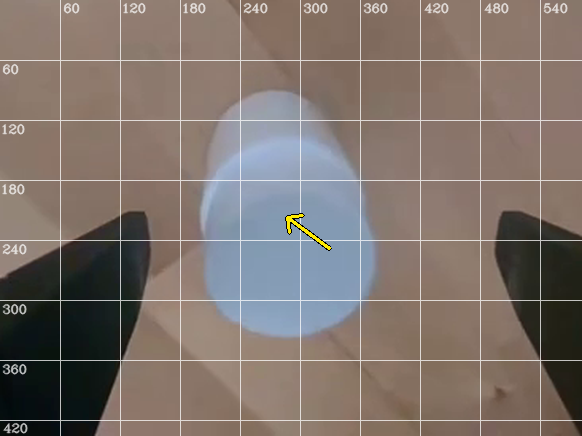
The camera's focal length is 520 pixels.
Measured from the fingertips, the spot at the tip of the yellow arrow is 2 cm away.
